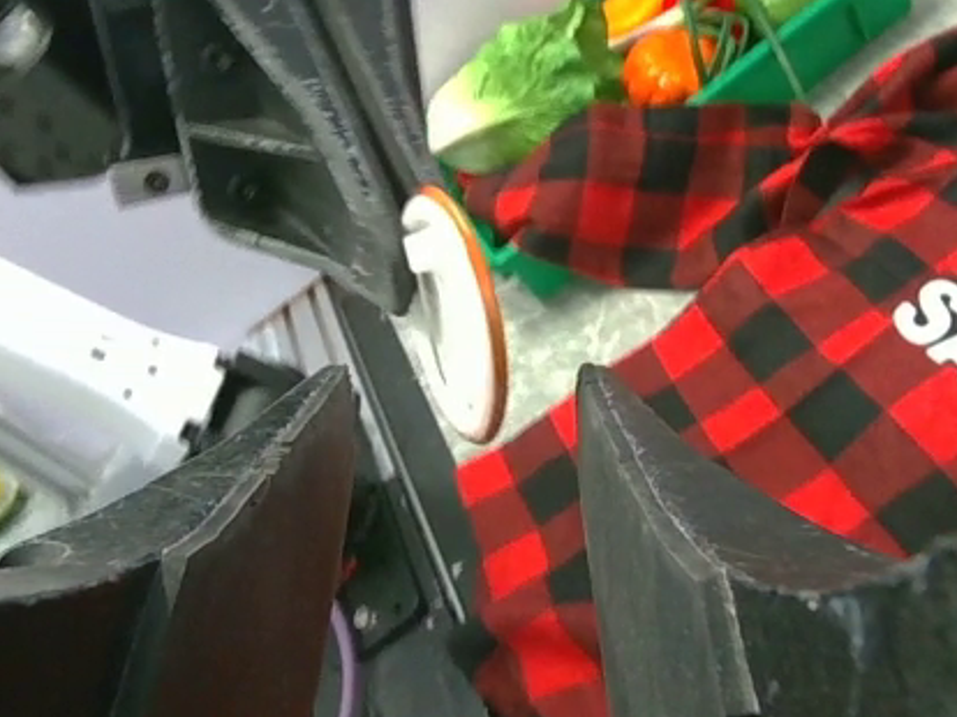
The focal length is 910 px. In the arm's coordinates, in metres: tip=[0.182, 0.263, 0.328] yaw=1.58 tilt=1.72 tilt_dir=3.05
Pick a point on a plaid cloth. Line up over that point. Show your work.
Plaid cloth: at (946, 331)
Going straight down, the gripper lands at: (461, 383)
Offset right in the image ~ 0.089 m
Offset up in the image ~ 0.227 m
Image right, in the arm's axes = (cos(yaw), sin(yaw)) = (cos(1.58), sin(1.58)) = (-0.009, 1.000)
Image up, in the arm's axes = (-sin(yaw), cos(yaw)) = (-1.000, -0.009)
Move = offset right * image right + offset up * image up = 0.089 * (-0.009, 1.000) + 0.227 * (-1.000, -0.009) = (-0.228, 0.087) m
Goal = tip + move = (0.182, 0.263) + (-0.228, 0.087) = (-0.046, 0.350) m
Length of the move = sqrt((-0.228)**2 + 0.087**2) = 0.244 m
Lined up before the move (within 0.02 m)? 0.244 >= 0.02, so no
